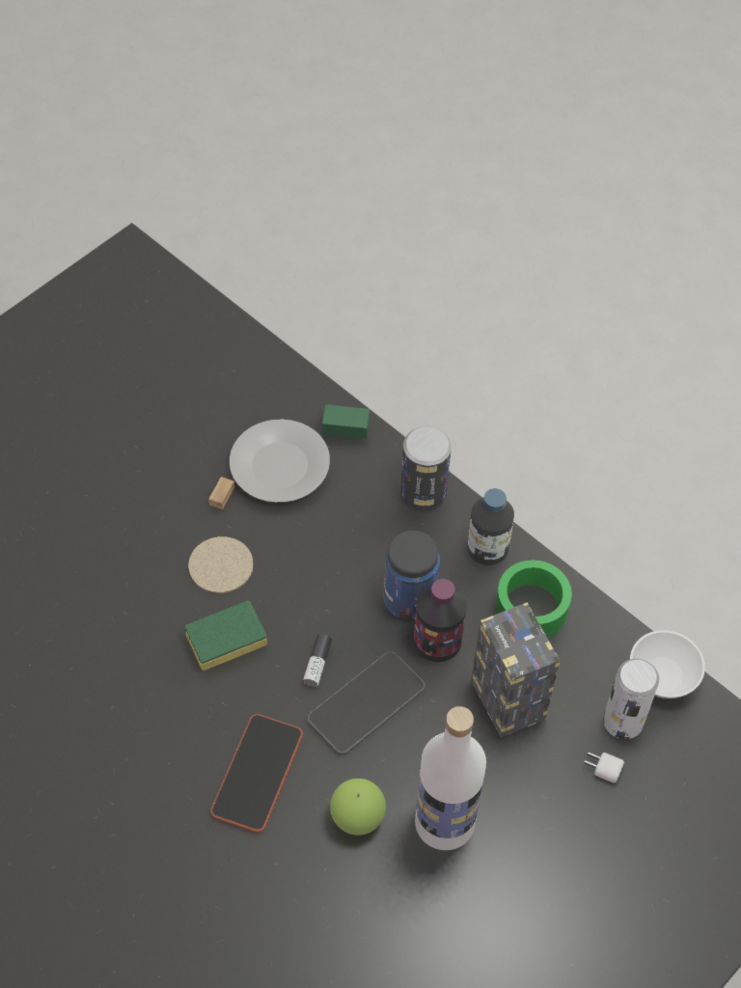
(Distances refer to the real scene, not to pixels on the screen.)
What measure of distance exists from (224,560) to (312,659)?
8.08 inches

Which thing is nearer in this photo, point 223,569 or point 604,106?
point 223,569

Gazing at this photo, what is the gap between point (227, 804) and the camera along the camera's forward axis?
2.066m

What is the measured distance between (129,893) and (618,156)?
92.56 inches

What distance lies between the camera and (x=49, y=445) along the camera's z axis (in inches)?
93.49

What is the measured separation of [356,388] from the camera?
133.86 inches

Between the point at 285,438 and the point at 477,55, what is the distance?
6.235ft

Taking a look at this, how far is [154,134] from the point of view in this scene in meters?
3.794

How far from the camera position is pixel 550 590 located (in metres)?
2.250

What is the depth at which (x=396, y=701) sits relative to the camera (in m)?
2.149

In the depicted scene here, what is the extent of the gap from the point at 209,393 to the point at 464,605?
559mm

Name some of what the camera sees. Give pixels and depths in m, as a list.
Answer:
- box (514, 669): 2.000 m
- coaster (221, 564): 2.264 m

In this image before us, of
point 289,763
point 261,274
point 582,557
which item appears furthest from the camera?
point 261,274

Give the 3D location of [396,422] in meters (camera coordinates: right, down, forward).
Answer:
(0.053, -0.148, 3.354)

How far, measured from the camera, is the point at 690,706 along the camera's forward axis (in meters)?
2.162

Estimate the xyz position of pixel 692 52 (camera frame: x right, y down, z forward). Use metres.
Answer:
(0.785, -1.077, 3.979)

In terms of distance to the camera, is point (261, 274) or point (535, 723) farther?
point (261, 274)

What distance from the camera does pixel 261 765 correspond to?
2096 mm
